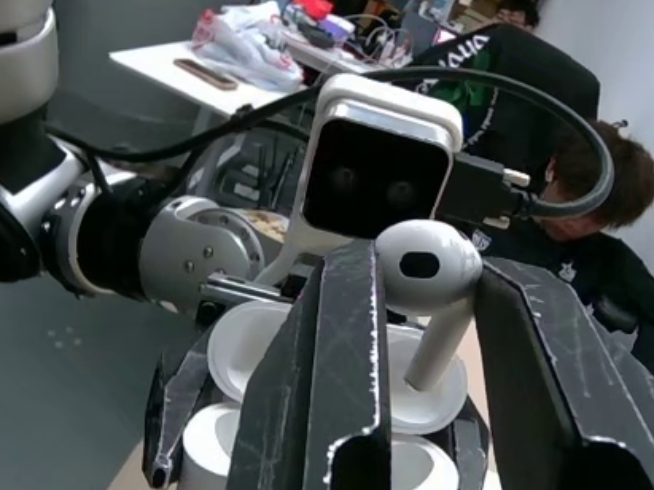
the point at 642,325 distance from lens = 113.8 centimetres
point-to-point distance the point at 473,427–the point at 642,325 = 112.7 centimetres
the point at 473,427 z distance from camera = 16.2 centimetres
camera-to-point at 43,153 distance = 31.4 centimetres
